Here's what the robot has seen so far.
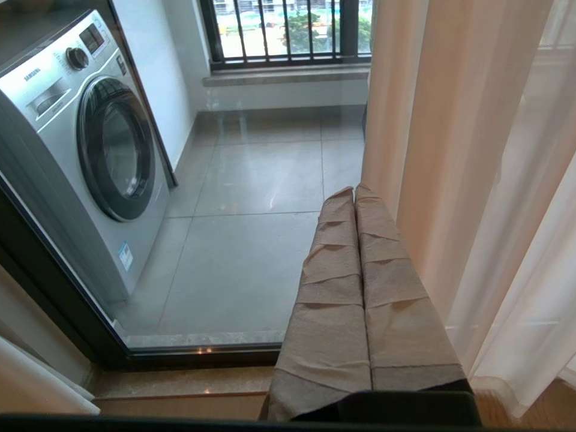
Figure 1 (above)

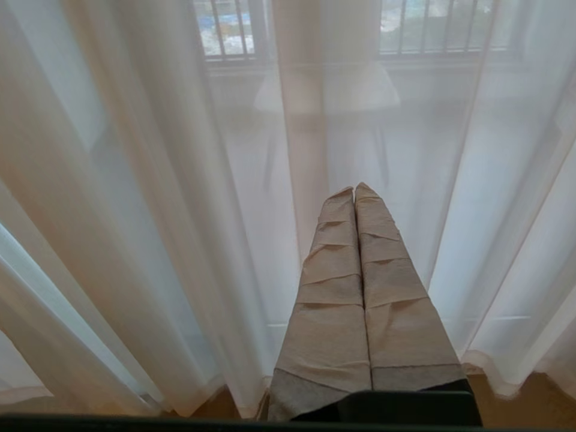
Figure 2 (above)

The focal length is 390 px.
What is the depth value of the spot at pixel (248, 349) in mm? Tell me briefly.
About 970 millimetres from the camera.

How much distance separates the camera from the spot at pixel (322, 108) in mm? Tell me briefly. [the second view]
Roughly 543 millimetres from the viewpoint.

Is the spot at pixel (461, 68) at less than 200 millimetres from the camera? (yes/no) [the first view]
no

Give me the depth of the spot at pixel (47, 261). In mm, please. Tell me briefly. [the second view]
It's roughly 700 millimetres from the lens.

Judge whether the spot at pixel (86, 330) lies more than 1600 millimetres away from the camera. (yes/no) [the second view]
no

